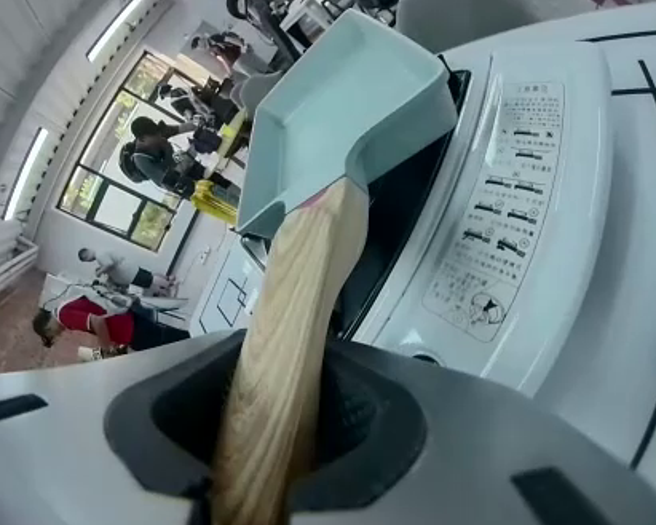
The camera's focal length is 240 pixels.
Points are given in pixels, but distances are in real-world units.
measured distance pixel (53, 174) to pixel (466, 31) - 5.15 m.
pixel (466, 31) distance from lens - 0.37 m.
relative depth pixel (53, 228) wrt pixel (423, 281) - 2.40 m.
pixel (53, 174)-pixel (130, 216) closer to camera - Pixel (53, 174).
est. distance pixel (53, 228) to pixel (130, 216) - 1.47 m.
pixel (193, 16) camera range - 2.71 m.
pixel (93, 230) range from camera - 3.10 m.
3D dist pixel (423, 281) to pixel (93, 230) - 5.18 m.
